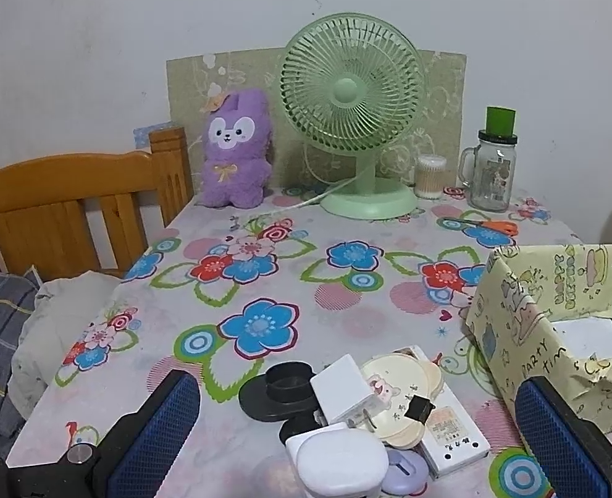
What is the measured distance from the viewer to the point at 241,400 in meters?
0.292

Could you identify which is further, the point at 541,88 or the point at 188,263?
the point at 541,88

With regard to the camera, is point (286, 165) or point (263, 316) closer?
point (263, 316)

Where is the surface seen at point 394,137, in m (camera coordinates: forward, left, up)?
(0.539, -0.128, 0.167)

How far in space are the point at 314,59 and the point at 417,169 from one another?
1.013 ft

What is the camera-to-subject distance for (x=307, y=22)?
2.080ft

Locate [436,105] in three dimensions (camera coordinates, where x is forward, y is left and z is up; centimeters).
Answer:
(69.0, -25.3, 29.0)

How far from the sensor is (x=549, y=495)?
183 mm

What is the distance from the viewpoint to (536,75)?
626mm

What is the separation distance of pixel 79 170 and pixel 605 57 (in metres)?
1.213

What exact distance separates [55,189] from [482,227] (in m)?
0.926

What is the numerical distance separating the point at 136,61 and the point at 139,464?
2.682 feet

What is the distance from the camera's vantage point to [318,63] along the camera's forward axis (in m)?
0.487

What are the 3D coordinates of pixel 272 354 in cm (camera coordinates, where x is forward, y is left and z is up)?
(35.1, 3.3, -9.9)

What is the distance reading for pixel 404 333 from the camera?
36.1cm

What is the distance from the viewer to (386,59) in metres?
0.463

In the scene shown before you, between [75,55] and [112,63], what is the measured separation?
112mm

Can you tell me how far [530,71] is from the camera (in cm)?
62.6

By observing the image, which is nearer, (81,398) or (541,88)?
(81,398)

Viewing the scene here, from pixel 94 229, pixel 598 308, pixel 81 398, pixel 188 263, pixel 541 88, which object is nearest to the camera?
pixel 81 398

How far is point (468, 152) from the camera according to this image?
714 millimetres

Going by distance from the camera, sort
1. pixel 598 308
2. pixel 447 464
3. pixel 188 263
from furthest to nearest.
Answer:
pixel 188 263 > pixel 598 308 > pixel 447 464

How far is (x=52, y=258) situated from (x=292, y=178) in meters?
0.681
